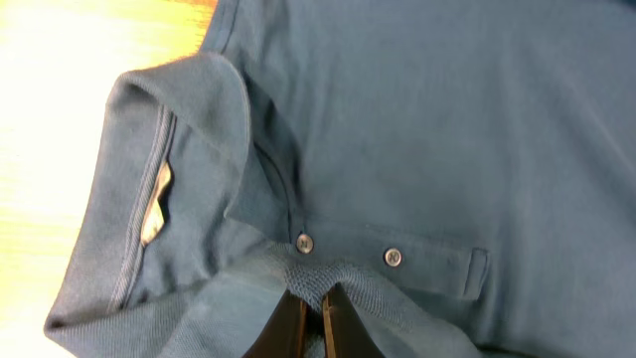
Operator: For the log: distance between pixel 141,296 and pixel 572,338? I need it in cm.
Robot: Best guess: 29.8cm.
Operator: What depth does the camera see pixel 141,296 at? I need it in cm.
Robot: Pixel 141,296 sits about 19.4cm away.
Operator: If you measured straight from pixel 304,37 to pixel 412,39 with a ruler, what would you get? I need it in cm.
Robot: ~7.4cm
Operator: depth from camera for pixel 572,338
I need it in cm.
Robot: It's 23.2cm away.
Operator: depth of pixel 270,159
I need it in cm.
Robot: Roughly 20.3cm.
